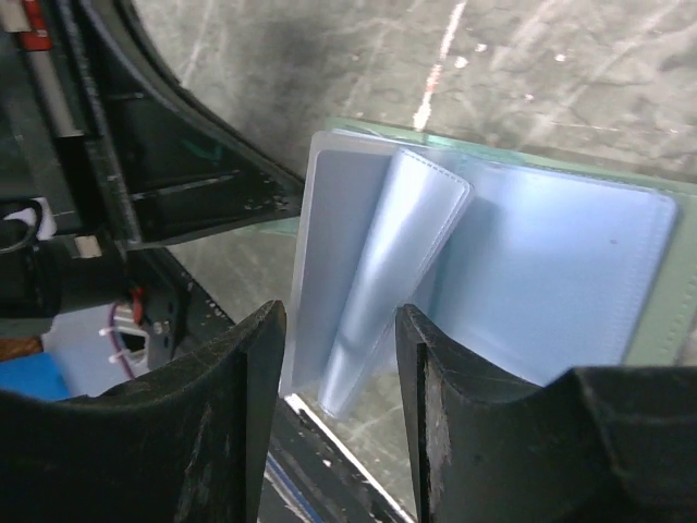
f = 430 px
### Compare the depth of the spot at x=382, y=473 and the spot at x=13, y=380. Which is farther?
spot at x=13, y=380

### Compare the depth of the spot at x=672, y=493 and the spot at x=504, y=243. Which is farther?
spot at x=504, y=243

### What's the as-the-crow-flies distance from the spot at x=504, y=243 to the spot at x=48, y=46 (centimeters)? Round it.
17

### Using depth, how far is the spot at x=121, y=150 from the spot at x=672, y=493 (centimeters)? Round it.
18

